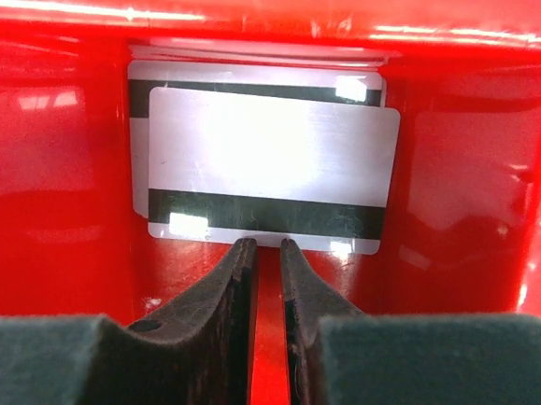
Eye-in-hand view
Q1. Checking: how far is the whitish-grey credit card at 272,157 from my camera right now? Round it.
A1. 14 centimeters

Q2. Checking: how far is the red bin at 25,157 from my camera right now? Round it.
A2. 9 centimeters

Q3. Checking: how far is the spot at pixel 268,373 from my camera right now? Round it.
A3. 16 centimeters

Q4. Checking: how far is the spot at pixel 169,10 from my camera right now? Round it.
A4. 6 centimeters

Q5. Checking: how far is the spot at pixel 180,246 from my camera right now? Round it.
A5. 15 centimeters

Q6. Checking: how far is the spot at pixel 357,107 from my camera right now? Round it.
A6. 13 centimeters

